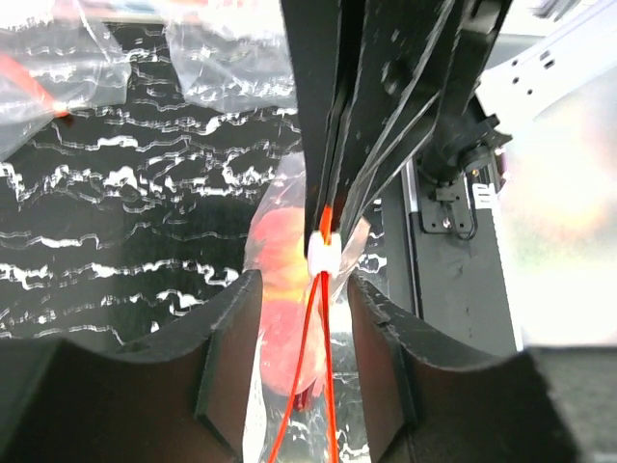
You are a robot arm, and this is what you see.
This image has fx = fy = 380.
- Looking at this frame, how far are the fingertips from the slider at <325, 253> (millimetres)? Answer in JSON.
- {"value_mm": 21}
